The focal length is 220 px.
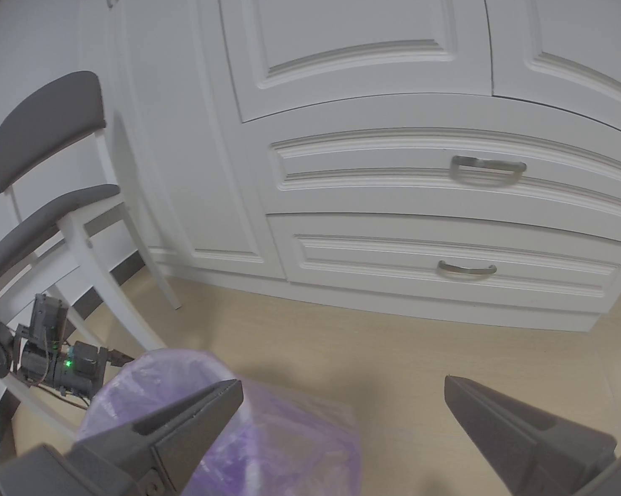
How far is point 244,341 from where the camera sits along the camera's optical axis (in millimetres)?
509

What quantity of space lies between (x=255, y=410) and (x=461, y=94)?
421mm

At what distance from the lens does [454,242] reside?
32.6cm

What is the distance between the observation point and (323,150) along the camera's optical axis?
1.117 ft

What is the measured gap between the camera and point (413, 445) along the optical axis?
234 millimetres

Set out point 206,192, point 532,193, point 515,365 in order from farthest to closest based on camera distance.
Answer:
point 206,192, point 515,365, point 532,193

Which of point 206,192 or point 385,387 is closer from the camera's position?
point 385,387

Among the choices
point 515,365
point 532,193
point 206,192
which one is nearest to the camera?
point 532,193

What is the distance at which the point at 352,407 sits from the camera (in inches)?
12.60

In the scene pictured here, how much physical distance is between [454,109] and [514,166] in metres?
0.11

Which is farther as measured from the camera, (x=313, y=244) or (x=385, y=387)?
(x=313, y=244)

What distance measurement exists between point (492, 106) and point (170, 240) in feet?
2.89

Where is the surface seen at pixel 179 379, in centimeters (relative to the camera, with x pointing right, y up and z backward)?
(-13.9, -13.0, -18.4)

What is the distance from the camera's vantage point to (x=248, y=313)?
1.942ft

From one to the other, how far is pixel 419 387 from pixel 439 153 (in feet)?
1.30

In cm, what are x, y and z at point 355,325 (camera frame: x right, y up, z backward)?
(10.4, -18.2, -48.2)

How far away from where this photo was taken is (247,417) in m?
0.14

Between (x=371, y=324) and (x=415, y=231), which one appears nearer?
(x=415, y=231)

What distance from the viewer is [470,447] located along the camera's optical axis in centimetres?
19.8

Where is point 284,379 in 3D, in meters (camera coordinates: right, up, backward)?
(-0.060, -0.266, -0.397)

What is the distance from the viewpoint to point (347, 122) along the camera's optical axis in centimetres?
30.1

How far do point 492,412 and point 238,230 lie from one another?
0.55 m

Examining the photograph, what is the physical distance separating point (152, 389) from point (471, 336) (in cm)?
56.8
